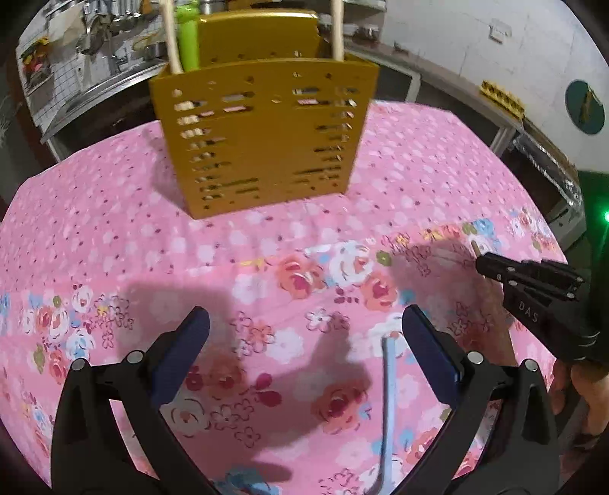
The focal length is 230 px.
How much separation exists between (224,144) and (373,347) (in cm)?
17.7

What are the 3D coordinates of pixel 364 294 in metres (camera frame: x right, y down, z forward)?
(0.046, 0.039, 0.172)

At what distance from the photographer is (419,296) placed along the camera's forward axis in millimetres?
173

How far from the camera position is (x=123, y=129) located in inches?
26.48

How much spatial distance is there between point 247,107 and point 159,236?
0.133 meters

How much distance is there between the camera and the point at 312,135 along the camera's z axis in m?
0.164

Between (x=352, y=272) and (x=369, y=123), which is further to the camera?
(x=369, y=123)

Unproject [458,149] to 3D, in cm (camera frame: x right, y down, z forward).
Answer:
(27.6, -16.7, 32.9)

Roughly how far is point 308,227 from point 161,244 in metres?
0.131

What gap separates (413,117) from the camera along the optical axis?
367 mm

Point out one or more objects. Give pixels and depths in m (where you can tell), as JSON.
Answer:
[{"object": "light blue utensil handle", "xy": [388, 399], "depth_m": 0.129}, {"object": "green utensil", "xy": [189, 37]}, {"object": "gold perforated utensil holder", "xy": [263, 133], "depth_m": 0.150}]

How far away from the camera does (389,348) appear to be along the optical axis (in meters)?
0.150

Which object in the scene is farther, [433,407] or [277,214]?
[277,214]

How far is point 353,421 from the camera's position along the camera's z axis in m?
0.120

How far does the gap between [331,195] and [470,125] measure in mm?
1097

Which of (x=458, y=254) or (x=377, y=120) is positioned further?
(x=377, y=120)

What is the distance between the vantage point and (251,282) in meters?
0.169

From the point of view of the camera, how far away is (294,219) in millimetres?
204
